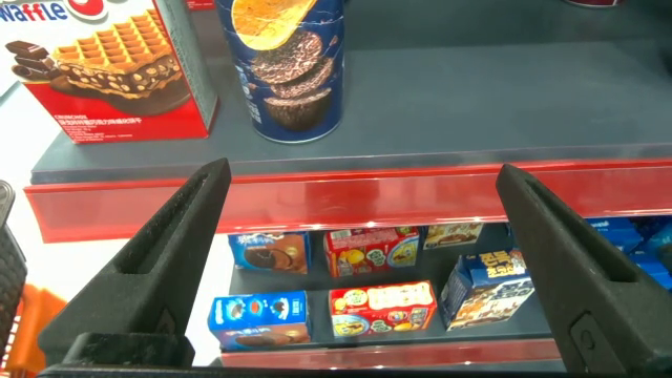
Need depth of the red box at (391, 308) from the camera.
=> Approximately 48 centimeters
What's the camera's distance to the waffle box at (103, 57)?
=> Approximately 19 centimeters
